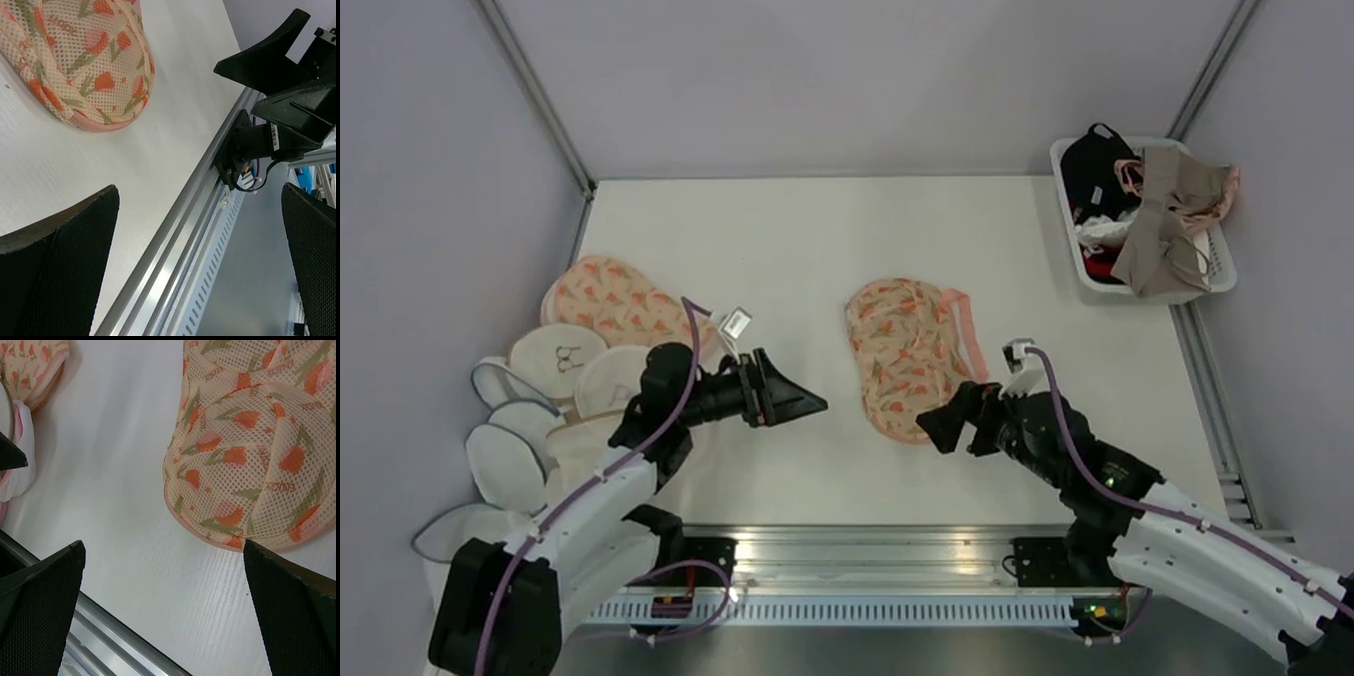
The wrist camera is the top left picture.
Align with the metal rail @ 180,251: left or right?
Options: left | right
left
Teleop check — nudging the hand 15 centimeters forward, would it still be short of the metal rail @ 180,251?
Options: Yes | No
No
